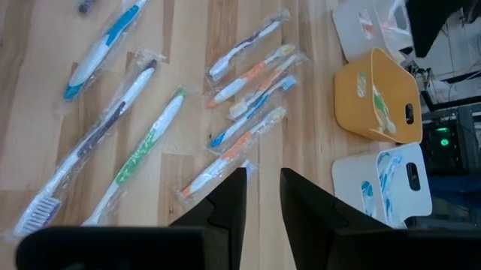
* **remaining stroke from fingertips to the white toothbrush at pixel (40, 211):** 0.055 meters
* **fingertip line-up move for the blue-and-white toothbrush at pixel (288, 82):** 0.060 meters to the right, then 0.003 meters up
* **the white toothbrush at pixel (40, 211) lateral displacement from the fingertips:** 0.161 meters to the left
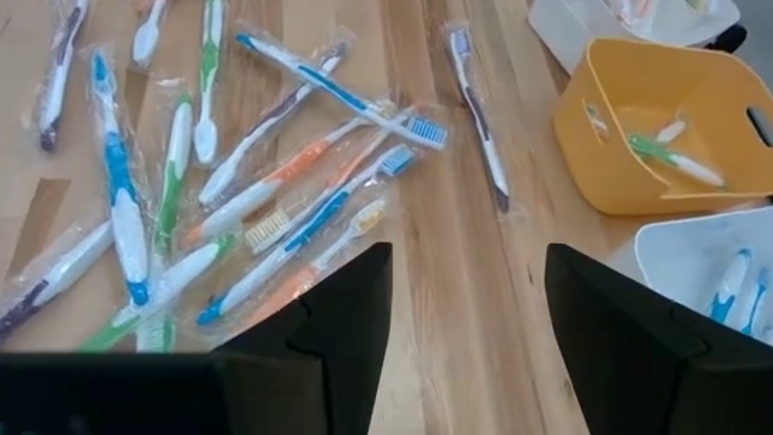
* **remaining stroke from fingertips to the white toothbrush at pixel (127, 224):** 0.128 meters
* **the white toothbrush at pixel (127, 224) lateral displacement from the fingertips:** 0.174 meters to the left
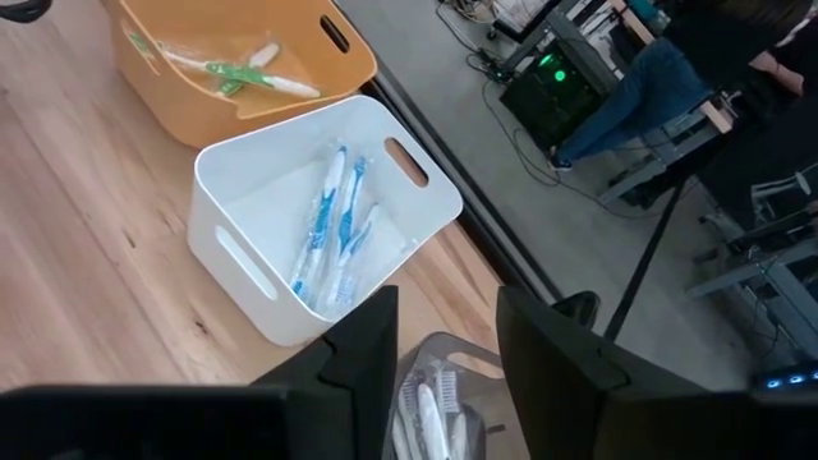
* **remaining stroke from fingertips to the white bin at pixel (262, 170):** 0.230 meters
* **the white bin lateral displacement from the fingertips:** 0.127 meters to the left
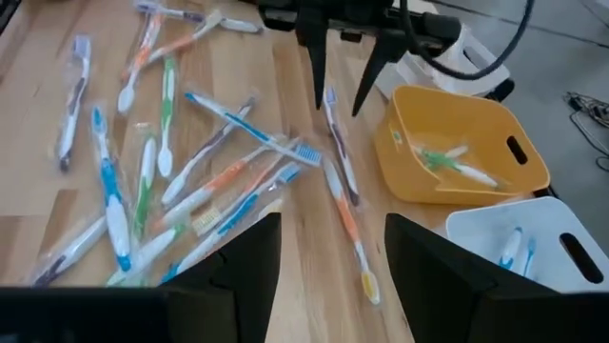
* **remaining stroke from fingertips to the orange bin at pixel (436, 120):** 0.356 meters
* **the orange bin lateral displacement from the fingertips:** 0.182 meters to the right
